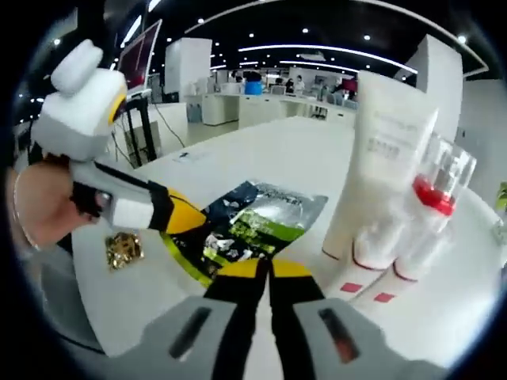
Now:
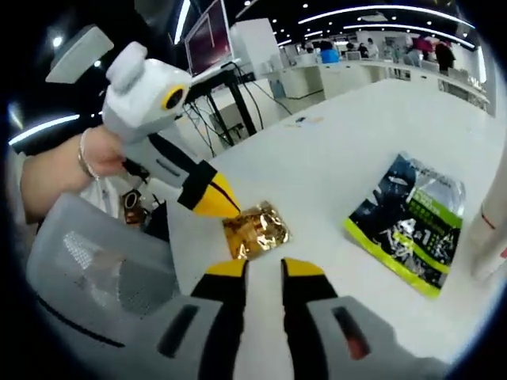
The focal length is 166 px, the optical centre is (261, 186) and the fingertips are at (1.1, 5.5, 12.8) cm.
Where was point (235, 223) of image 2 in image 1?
[113, 241]
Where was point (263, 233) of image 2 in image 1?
[127, 250]
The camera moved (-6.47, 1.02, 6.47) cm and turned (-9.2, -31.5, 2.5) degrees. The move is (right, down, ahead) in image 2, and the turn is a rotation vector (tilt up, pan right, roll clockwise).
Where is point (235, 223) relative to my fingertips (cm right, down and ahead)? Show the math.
Same point in image 1: (113, 241)
Lens distortion: too large to triangulate
Depth ≈ 18.3 cm
Right of the camera = (x - centre x) × depth / focal length = (235 - 261) × 18.3 / 166 = -2.9 cm
Down from the camera = (y - centre y) × depth / focal length = (223 - 186) × 18.3 / 166 = 4.1 cm
From the fingertips = (right, down, depth) - fingertips = (-2.9, 4.1, 18.3) - (1.1, 5.5, 12.8) = (-4.0, -1.4, 5.5) cm
Would closing now pinch that exact spot? no
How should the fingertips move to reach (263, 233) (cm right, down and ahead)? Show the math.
Same point in image 1: (127, 250)
Lens distortion: too large to triangulate
Depth ≈ 16.2 cm
Right of the camera = (x - centre x) × depth / focal length = (263 - 261) × 16.2 / 166 = 0.2 cm
Down from the camera = (y - centre y) × depth / focal length = (233 - 186) × 16.2 / 166 = 4.6 cm
From the fingertips = (right, down, depth) - fingertips = (0.2, 4.6, 16.2) - (1.1, 5.5, 12.8) = (-0.9, -0.9, 3.4) cm
Would closing now pinch that exact spot? no
